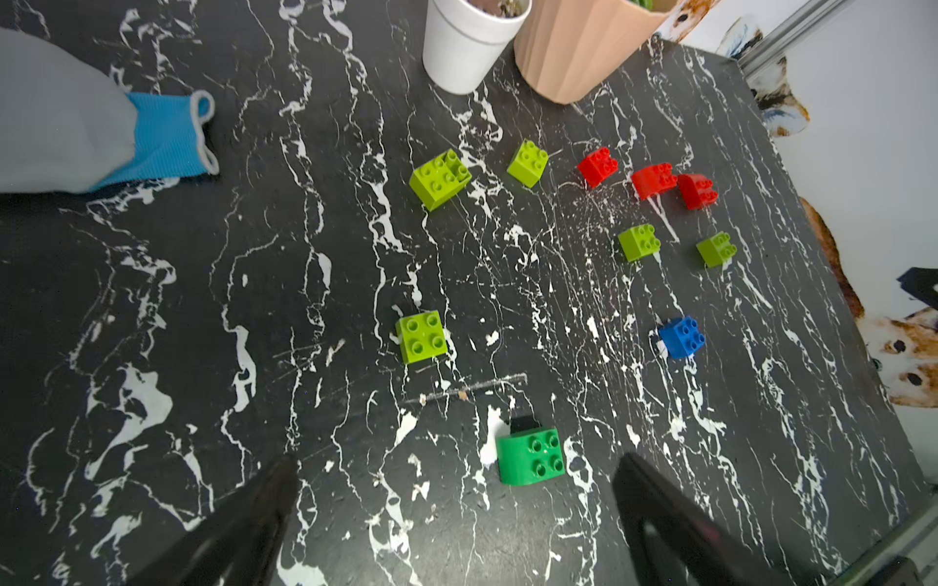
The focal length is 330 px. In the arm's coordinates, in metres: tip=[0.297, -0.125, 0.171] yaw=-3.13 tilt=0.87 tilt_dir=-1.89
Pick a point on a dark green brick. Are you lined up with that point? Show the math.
Dark green brick: at (531, 457)
Spot straight below the gripper: (378, 436)
Error right in the picture ≈ 0.113 m
Error up in the picture ≈ -0.015 m
Picture right, in the arm's axes = (cos(yaw), sin(yaw)) = (cos(-3.13), sin(-3.13)) = (-1.000, -0.012)
Picture up, in the arm's axes = (-sin(yaw), cos(yaw)) = (0.012, -1.000)
Move = error right × picture right + error up × picture up = 0.113 × (-1.000, -0.012) + (-0.015) × (0.012, -1.000) = (-0.113, 0.014) m
Goal = tip + move = (0.297, -0.125) + (-0.113, 0.014) = (0.184, -0.111) m
Distance to move = √((-0.113)² + 0.014²) = 0.114 m
Lined up (within 0.02 m)? 0.114 ≥ 0.02, so no
